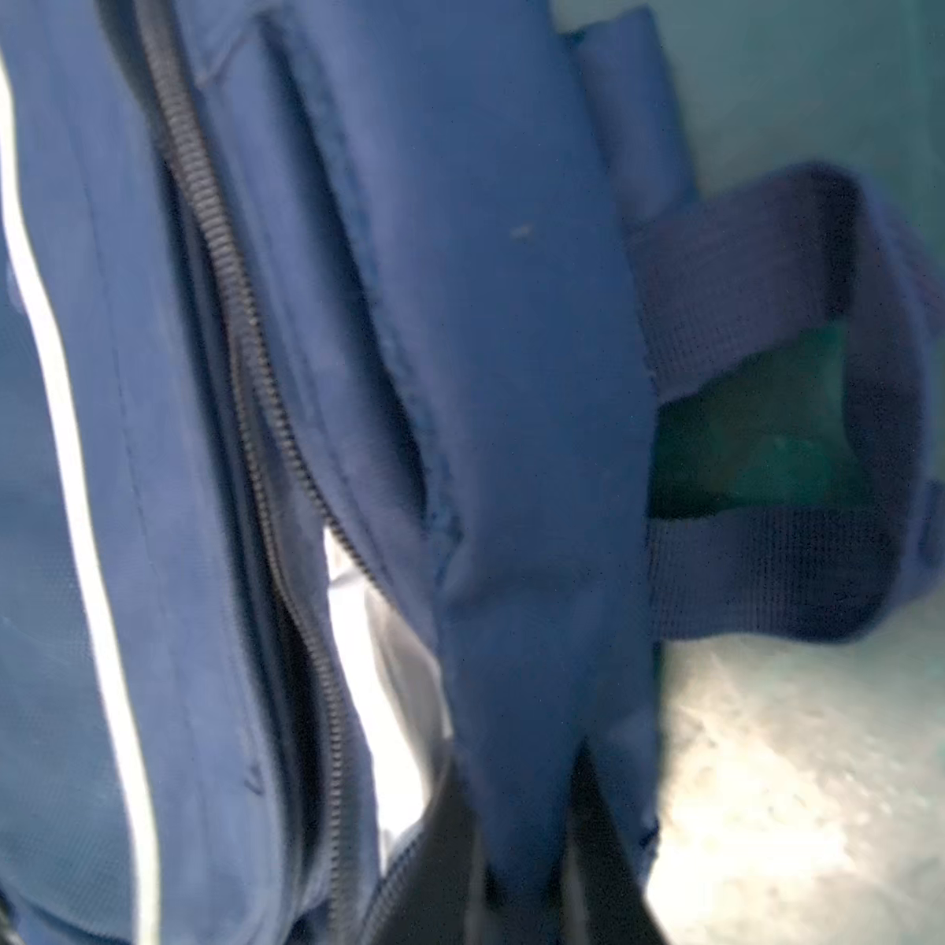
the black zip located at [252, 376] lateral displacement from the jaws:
Left 3.9cm.
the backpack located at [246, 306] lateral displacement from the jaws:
Left 3.8cm.
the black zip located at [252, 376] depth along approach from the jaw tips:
1.8cm.
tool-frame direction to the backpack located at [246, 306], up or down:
Up.
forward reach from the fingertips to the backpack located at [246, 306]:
1.8cm.
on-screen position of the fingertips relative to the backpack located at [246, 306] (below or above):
Below.
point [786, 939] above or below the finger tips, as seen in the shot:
Below.
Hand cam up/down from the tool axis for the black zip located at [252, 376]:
Up.
